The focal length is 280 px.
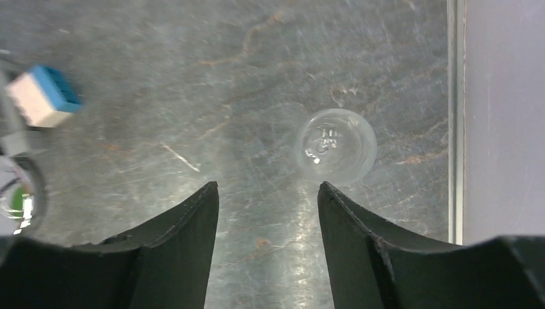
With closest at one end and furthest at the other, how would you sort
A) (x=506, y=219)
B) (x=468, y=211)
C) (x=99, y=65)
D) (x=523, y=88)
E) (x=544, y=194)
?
(x=544, y=194) < (x=523, y=88) < (x=506, y=219) < (x=468, y=211) < (x=99, y=65)

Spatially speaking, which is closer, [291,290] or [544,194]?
[544,194]

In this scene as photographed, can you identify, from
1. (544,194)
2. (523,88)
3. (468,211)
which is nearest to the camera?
(544,194)

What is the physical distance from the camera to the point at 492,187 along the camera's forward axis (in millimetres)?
346

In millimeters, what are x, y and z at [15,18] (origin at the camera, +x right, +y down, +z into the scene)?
(-377, -201, 408)

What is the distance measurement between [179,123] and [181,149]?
36mm

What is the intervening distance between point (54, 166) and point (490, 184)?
0.605 m

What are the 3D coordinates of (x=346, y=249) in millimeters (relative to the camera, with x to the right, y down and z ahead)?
(25, 32, 94)

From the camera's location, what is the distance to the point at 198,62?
0.391m

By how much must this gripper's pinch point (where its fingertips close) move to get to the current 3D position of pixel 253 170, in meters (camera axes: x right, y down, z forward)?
(-0.023, 0.004, 0.241)

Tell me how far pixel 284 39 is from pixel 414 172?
0.834 ft

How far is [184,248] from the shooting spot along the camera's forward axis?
0.287 ft

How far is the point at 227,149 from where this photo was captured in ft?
1.288

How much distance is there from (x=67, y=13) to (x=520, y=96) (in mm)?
600

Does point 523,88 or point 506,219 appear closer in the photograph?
point 523,88

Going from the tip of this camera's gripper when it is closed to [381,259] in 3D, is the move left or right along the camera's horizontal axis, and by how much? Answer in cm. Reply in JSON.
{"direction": "right", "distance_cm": 2.8}

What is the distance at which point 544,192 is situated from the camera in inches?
11.03

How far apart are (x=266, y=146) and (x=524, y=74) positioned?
305 millimetres

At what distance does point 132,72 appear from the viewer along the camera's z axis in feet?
1.307

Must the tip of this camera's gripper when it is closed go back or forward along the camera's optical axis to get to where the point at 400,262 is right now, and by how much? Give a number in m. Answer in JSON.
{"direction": "back", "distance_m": 0.093}

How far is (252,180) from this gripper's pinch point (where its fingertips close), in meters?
0.244

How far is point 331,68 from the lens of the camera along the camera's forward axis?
1.246 ft

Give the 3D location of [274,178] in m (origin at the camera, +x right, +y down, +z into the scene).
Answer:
(0.004, 0.032, 0.389)

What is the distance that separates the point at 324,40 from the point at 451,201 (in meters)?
0.280

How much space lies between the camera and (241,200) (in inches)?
15.48

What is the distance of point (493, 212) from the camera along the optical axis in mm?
345

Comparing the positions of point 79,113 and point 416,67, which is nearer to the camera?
point 416,67
